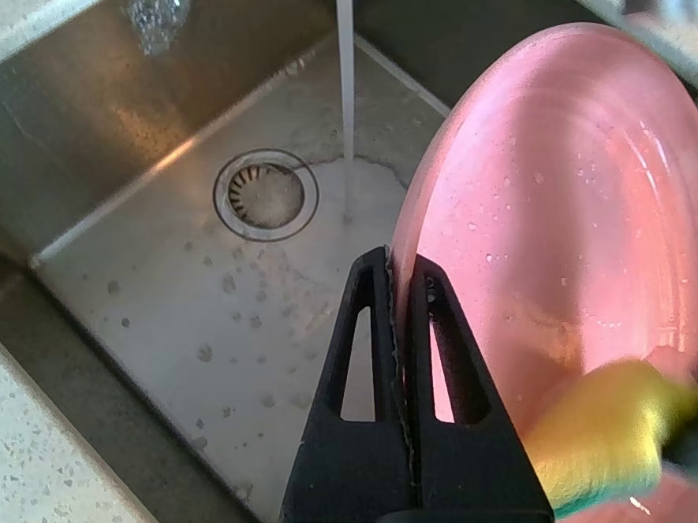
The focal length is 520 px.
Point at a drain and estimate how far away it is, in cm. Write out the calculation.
Pixel: (264, 186)
Edges: (214, 195), (318, 195)
Span in pixels = 318 − 214 = 104 px
True span ≈ 11.9 cm
Distance from the camera = focal length × true span / span in pixels = 520 × 11.9 / 104 = 59.5 cm
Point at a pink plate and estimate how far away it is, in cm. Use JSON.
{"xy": [565, 211], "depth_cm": 19.7}
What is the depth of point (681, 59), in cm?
40.9
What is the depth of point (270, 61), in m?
0.608
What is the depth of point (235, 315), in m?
0.540
